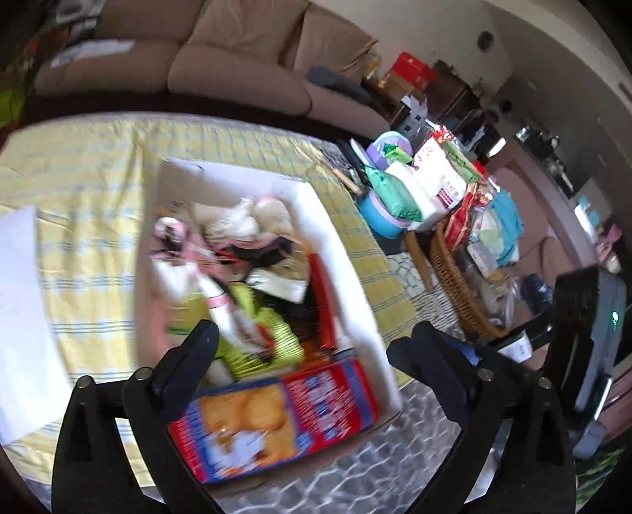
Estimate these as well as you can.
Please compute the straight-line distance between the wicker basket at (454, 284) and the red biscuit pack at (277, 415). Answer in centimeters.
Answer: ~42.1 centimeters
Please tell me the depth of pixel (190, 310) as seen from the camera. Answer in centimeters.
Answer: ~17.0 centimeters
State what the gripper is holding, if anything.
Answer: The gripper doesn't appear to be holding anything.
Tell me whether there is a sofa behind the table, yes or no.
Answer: yes
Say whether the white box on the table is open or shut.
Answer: open
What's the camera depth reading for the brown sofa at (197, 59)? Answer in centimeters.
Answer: ~65.1 centimeters
